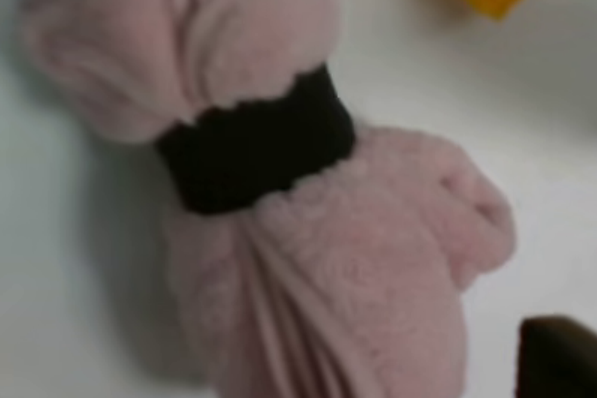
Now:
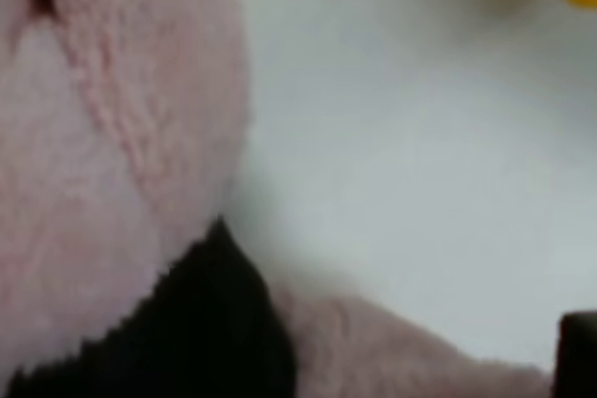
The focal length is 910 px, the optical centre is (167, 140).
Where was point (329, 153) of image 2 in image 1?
[344, 86]
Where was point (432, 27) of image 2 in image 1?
[397, 36]
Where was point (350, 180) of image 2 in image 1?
[352, 100]
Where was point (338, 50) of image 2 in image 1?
[353, 39]
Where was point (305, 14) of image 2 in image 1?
[341, 21]
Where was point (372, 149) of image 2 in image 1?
[364, 87]
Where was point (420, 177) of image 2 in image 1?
[384, 104]
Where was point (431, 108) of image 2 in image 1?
[392, 73]
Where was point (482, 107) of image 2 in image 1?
[415, 76]
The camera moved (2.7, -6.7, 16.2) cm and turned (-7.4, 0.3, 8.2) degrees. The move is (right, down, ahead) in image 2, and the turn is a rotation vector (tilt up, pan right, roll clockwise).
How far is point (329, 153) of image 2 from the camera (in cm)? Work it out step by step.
Match in image 1: (344, 86)
Lens distortion: small
Corrected for the turn = (344, 86) rotated by (7.4, -0.3, -8.2) degrees = (324, -58)
Parallax in y = -58 - 153 = -211 px
Pixels from centre = -58 - 140 = -198 px
Depth = (focal length · move down - pixels from centre · move ahead) / parallax = (910 · (-6.7) - (-198) · 16.2) / (-211) = (-6097 - (-3207.6)) / (-211) = -2889.4 / (-211) = 13.7 cm
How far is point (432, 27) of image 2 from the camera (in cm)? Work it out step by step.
Match in image 1: (397, 36)
Lens distortion: small
Corrected for the turn = (397, 36) rotated by (7.4, -0.3, -8.2) degrees = (372, -118)
Parallax in y = -118 - 27 = -145 px
Pixels from centre = -118 - 140 = -258 px
Depth = (focal length · move down - pixels from centre · move ahead) / parallax = (910 · (-6.7) - (-258) · 16.2) / (-145) = (-6097 - (-4179.6)) / (-145) = -1917.4 / (-145) = 13.2 cm
